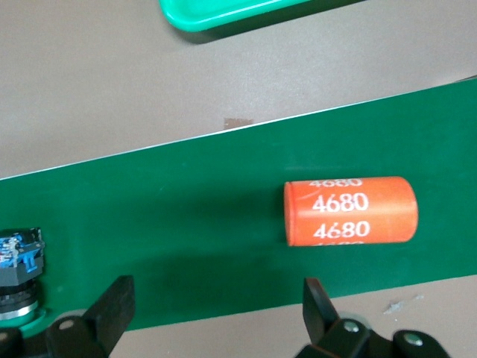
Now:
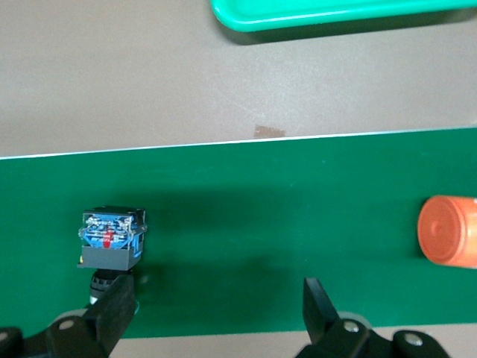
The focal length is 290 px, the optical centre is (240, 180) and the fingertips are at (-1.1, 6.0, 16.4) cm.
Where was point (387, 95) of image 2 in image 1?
[347, 71]
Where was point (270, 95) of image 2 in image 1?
[233, 87]
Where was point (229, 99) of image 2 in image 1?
[196, 97]
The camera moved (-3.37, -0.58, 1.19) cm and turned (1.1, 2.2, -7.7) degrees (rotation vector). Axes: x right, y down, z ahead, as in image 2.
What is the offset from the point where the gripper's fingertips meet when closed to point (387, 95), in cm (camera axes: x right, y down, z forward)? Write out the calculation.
In image 1: (347, 71)
Lens distortion: small
Without the rotation = (347, 71) rotated by (-1.1, -2.2, 7.7) degrees = (347, 93)
Parallax in x = 347 − 387 = -40 px
Pixels from centre = 347 − 240 = 107 px
Depth = (focal length × move right − pixels from centre × move ahead) ÷ parallax = (290 × (-3.37) − 107 × 1.19) ÷ (-40) = (-977.3 − 127.33) ÷ (-40) = -1104.63 ÷ (-40) = 27.6 cm
Right of the camera ≈ 14.3 cm
Down from the camera ≈ -8.1 cm
Offset = (right, down, depth) − fingertips = (14.3, -8.1, 27.6) − (-1.1, 6.0, 16.4) = (15.4, -14.1, 11.2) cm
Between the fingers? no
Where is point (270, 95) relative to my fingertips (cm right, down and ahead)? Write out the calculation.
In image 1: (233, 87)
Lens distortion: small
Without the rotation = (233, 87) rotated by (-1.1, -2.2, 7.7) degrees = (234, 92)
Parallax in x = 234 − 270 = -36 px
Pixels from centre = 234 − 240 = -6 px
Depth = (focal length × move right − pixels from centre × move ahead) ÷ parallax = (290 × (-3.37) − (-6) × 1.19) ÷ (-36) = (-977.3 − (-7.14)) ÷ (-36) = -970.16 ÷ (-36) = 26.9 cm
Right of the camera = (x − centre x) × depth ÷ focal length = (270 − 240) × 26.9 ÷ 290 = 2.8 cm
Down from the camera = (y − centre y) × depth ÷ focal length = (95 − 180) × 26.9 ÷ 290 = -7.9 cm
Offset = (right, down, depth) − fingertips = (2.8, -7.9, 26.9) − (-1.1, 6.0, 16.4) = (3.9, -13.9, 10.5) cm
Between the fingers? no
